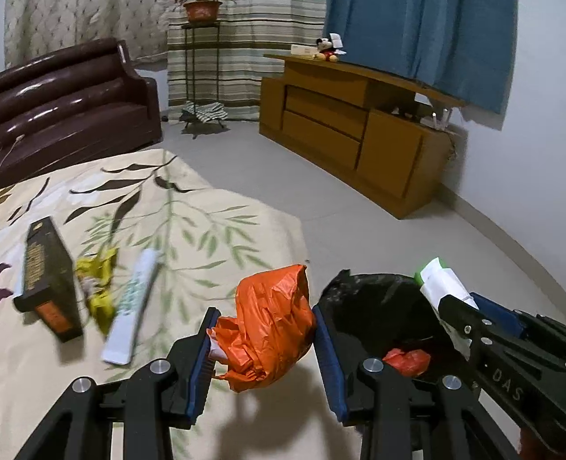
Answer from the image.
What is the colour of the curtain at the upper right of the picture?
Blue
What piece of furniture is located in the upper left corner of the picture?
Sofa
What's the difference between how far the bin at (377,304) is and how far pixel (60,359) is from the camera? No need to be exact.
24 centimetres
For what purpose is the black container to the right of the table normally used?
Holding rubbish
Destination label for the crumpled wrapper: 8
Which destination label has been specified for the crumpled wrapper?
The specified destination label for the crumpled wrapper is 8.
